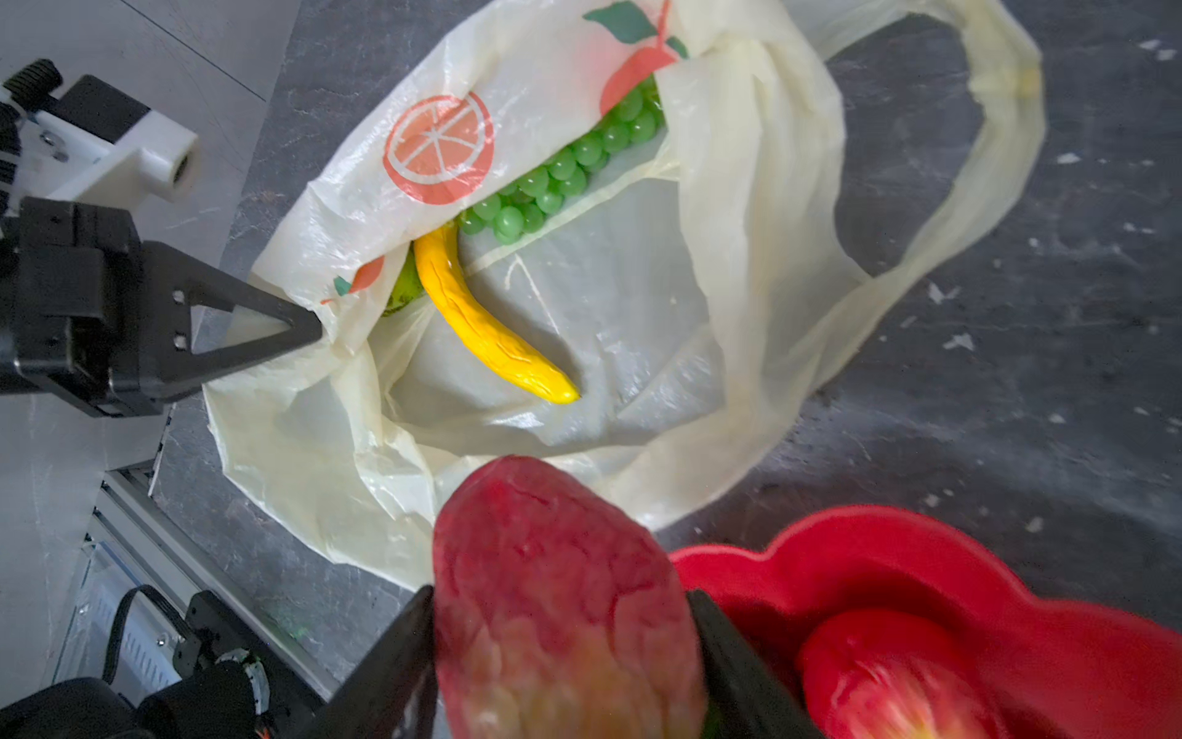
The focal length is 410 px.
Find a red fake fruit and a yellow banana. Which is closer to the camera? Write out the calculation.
Red fake fruit: pixel (568, 655), depth ≈ 6.8 cm
Yellow banana: pixel (498, 347), depth ≈ 26.2 cm
Compare the depths: 6.8 < 26.2
Answer: red fake fruit
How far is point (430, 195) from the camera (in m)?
0.21
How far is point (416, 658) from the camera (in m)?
0.07
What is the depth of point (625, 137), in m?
0.26
